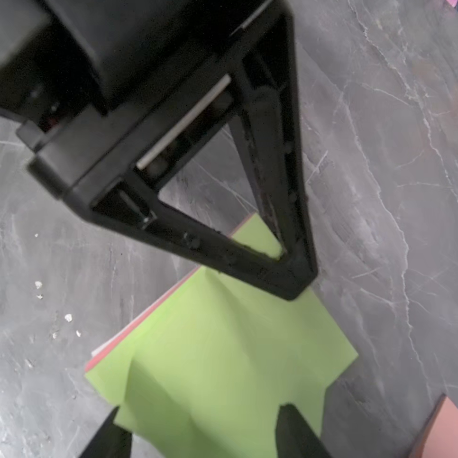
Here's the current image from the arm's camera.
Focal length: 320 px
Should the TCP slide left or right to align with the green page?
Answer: Right.
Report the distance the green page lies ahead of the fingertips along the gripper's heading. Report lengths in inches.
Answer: 0.7 in.
